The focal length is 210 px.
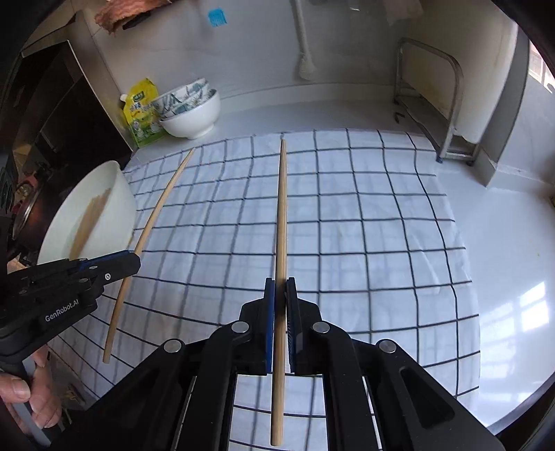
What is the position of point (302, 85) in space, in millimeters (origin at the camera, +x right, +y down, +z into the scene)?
(52, -326, 373)

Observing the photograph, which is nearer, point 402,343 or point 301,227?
point 402,343

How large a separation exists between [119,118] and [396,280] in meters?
0.671

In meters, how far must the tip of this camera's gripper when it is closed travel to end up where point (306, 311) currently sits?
0.040

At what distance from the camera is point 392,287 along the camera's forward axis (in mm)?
178

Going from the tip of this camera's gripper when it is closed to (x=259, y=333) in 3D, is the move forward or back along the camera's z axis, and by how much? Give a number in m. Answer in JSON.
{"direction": "back", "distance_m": 0.051}

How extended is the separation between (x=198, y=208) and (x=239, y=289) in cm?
13.7

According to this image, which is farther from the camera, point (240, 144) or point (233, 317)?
point (240, 144)

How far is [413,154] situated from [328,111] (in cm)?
20.9

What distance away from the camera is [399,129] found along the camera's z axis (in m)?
0.303

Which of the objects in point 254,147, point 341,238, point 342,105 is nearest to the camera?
point 341,238

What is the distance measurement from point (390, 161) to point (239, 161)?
221mm

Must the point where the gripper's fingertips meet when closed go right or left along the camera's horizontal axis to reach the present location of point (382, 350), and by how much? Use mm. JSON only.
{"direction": "right", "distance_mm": 36}

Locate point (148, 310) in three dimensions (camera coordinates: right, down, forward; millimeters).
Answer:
(-155, 89, 211)

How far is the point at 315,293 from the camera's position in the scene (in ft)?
0.633

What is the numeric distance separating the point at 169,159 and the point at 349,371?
0.418 metres

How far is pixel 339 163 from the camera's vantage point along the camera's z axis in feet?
0.891

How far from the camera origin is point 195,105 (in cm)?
32.0

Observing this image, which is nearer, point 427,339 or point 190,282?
point 427,339

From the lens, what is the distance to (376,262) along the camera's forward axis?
195mm

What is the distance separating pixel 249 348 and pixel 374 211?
0.677 ft

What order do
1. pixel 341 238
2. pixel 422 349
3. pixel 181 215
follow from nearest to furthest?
pixel 422 349
pixel 341 238
pixel 181 215

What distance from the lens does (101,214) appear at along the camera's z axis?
20.2cm

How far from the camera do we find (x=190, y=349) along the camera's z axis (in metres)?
0.069

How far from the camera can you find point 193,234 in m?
0.257

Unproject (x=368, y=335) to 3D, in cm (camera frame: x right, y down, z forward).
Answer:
(7.9, 8.7, 16.1)

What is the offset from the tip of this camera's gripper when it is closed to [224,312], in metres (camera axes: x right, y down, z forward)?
(-0.055, 0.038, 0.069)
